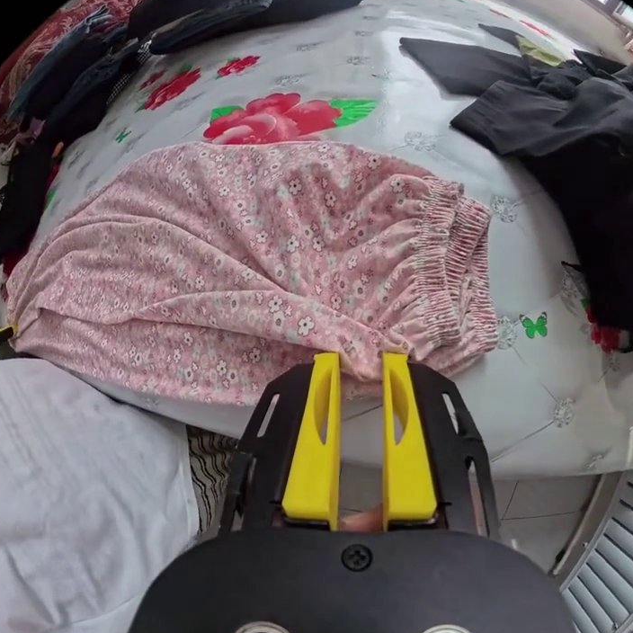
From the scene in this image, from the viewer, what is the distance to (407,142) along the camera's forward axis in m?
0.25

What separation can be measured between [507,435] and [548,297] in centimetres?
15.5

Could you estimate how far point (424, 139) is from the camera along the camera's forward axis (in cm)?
24.9

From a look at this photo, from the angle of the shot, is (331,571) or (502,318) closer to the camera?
(331,571)

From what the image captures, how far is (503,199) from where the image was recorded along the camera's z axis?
0.730 ft

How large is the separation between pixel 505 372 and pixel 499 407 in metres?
0.04

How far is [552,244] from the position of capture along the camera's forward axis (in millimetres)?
205

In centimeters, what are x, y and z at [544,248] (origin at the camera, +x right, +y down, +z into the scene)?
(24.7, -9.0, 20.6)

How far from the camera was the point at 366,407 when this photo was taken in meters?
0.21

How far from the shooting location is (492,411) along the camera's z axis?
0.19 m

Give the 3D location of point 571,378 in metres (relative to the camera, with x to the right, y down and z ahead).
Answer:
(0.276, 0.055, 0.178)

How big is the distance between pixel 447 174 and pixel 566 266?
6.80 inches

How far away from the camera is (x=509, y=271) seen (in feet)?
0.69

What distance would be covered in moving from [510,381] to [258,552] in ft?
0.83

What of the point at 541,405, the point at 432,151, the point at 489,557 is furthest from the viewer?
the point at 432,151

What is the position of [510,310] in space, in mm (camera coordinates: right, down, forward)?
(189, -13, 204)

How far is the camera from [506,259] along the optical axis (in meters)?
0.21

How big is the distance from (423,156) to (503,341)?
0.724 ft

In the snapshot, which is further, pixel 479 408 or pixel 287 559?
pixel 479 408

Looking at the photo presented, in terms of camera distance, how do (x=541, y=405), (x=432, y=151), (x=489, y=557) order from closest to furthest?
(x=489, y=557), (x=541, y=405), (x=432, y=151)

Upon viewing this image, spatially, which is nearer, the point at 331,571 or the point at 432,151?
the point at 331,571

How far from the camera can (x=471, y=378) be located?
7.85 inches

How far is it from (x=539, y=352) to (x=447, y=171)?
0.717 ft
